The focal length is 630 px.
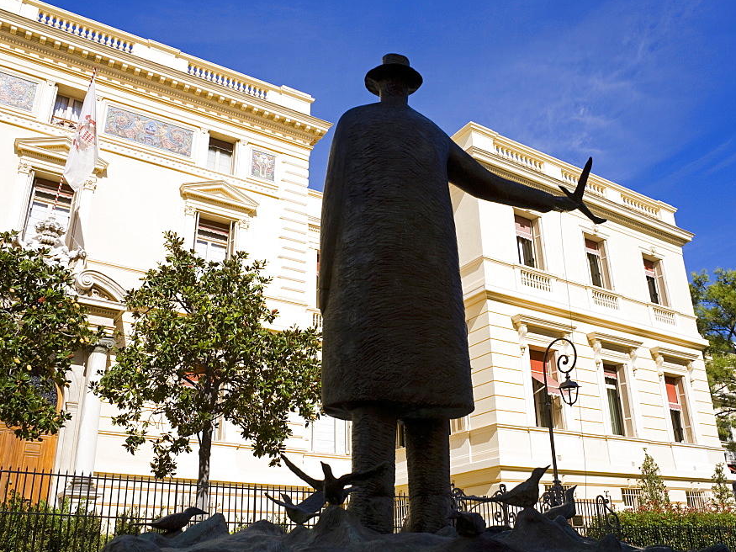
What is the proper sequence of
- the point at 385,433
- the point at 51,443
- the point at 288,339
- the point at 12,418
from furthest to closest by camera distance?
1. the point at 51,443
2. the point at 288,339
3. the point at 12,418
4. the point at 385,433

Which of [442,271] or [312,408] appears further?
[312,408]

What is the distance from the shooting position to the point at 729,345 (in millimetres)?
30093

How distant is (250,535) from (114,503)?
13.9m

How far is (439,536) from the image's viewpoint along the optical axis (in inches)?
73.2

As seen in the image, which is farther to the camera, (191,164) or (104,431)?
(191,164)

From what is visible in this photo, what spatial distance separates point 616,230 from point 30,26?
20448 millimetres

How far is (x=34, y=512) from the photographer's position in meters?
9.77

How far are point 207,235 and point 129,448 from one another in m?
8.22

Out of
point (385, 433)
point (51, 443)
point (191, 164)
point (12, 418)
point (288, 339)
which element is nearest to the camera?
point (385, 433)

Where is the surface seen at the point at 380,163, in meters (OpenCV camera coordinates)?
(0.06, -0.52, 2.91)

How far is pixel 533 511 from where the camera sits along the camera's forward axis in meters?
1.81

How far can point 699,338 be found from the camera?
79.8 feet

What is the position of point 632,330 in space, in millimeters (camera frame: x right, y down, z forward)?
(9448, 1938, 22370)

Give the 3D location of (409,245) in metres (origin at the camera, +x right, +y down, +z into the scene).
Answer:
(0.18, -0.13, 2.73)

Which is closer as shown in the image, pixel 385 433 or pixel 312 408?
pixel 385 433

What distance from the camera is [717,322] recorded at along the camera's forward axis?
30.8 m

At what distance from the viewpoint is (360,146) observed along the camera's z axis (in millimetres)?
2981

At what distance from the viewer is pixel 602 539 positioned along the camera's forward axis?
5.67 feet

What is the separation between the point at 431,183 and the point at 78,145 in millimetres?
15000

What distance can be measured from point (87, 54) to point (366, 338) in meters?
18.3

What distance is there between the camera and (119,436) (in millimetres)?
14887

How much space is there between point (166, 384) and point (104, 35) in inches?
496
